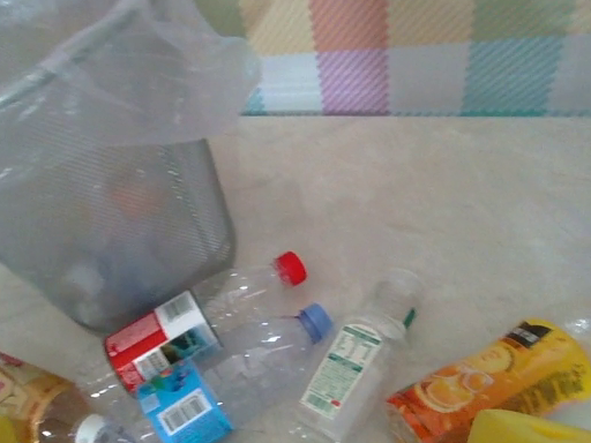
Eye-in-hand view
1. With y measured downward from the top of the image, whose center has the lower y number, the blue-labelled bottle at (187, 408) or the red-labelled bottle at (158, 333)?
the red-labelled bottle
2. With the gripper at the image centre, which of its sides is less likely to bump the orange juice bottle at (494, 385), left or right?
left
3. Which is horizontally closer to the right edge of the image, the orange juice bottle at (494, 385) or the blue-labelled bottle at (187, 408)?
the orange juice bottle
